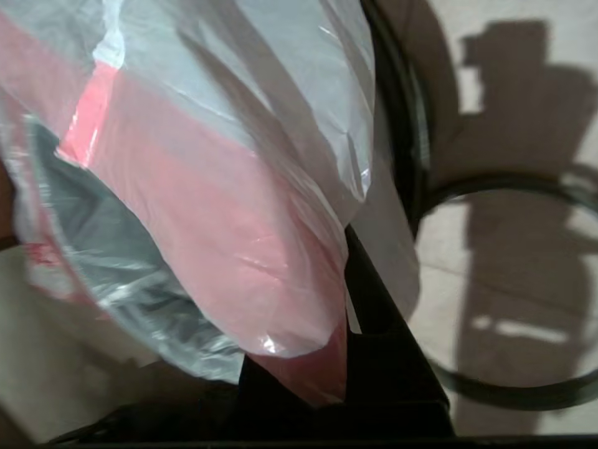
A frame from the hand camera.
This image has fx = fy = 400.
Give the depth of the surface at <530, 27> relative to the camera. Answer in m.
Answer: approximately 0.349 m
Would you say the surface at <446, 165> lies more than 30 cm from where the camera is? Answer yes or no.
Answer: yes
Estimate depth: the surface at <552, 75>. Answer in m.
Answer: approximately 0.353 m
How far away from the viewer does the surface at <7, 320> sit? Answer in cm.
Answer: approximately 91.8 cm
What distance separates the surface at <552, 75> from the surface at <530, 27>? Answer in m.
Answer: approximately 0.045 m
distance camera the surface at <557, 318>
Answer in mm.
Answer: approximately 414 mm
